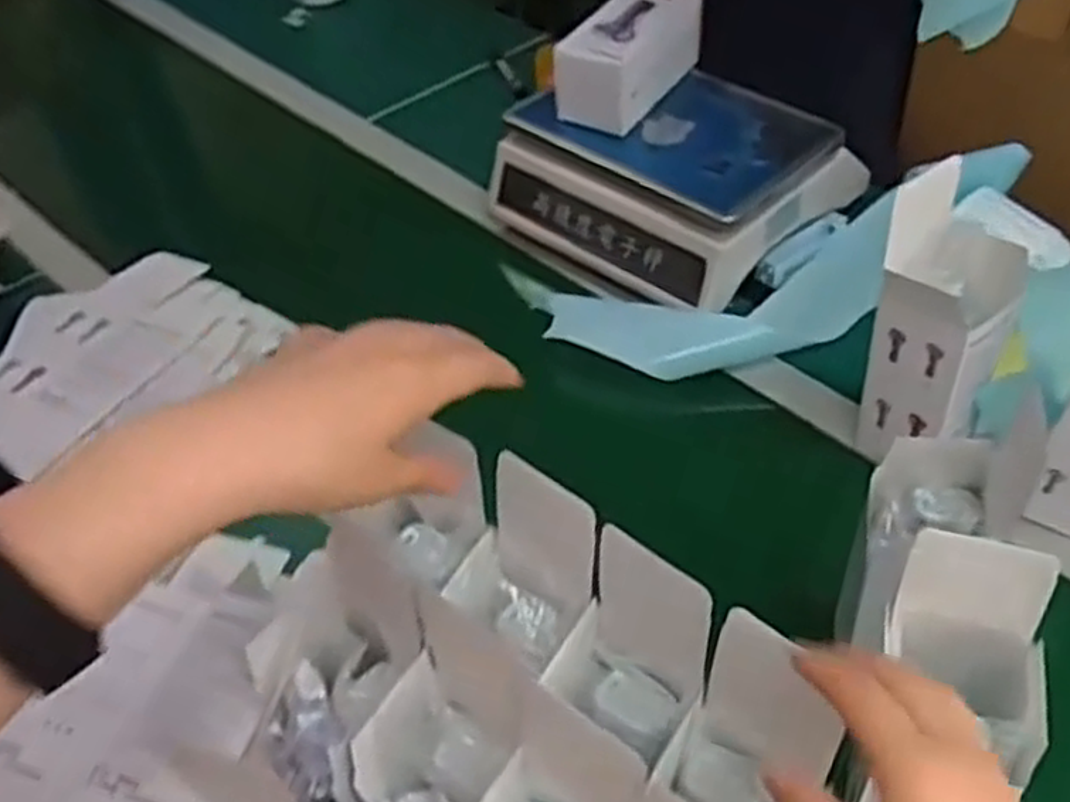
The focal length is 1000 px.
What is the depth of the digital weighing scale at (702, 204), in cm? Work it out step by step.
Opposite edges: (510, 107), (807, 224)
Physical size ≈ 31.8 cm
Size in pixels = sqrt((807 - 510)^2 + (224 - 107)^2) = 319 px
Depth = focal length * physical size / size in pixels = 1000 * 31.8 / 319 = 99.7 cm
